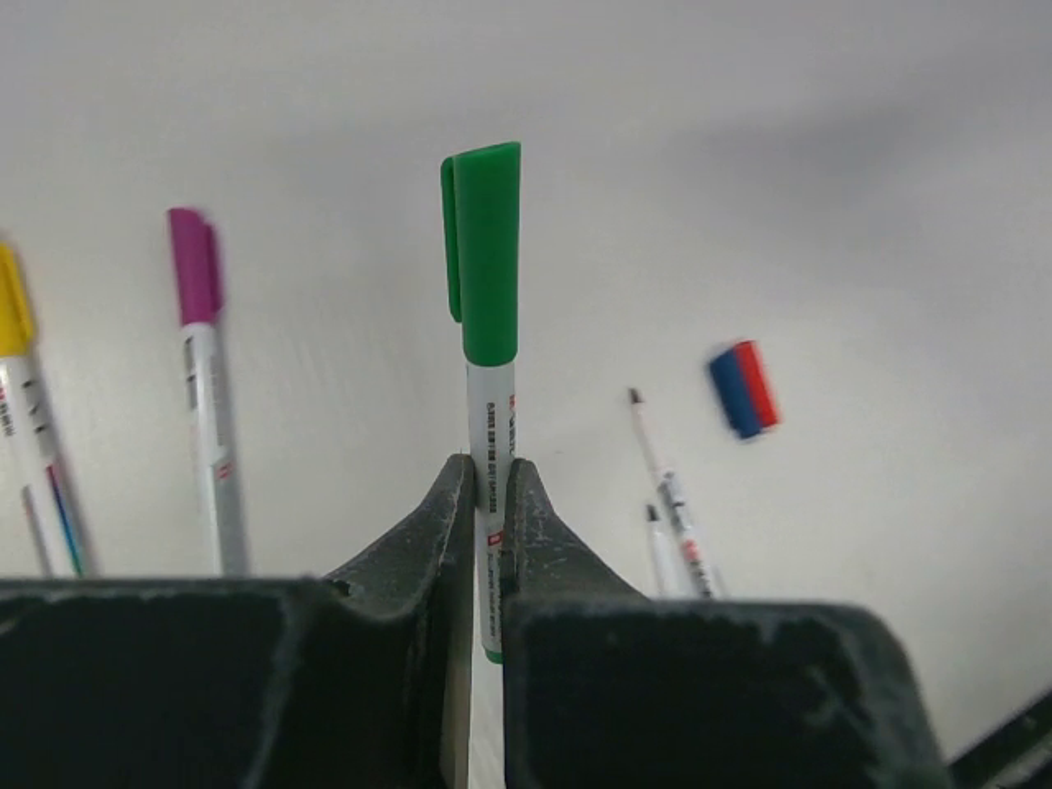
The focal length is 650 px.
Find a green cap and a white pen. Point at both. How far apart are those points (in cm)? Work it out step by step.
Green cap: pixel (480, 179), depth ≈ 10.6 cm
White pen: pixel (194, 253), depth ≈ 21.8 cm
Offset in the image plane ≈ 10.6 cm
Depth offset = 21.8 − 10.6 = 11.2 cm
Total distance = √(offset in the image plane² + depth offset²) = √(10.6² + 11.2²) = 15.4 cm
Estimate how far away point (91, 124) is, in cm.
22.4
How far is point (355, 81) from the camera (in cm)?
26.3
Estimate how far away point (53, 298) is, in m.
0.21
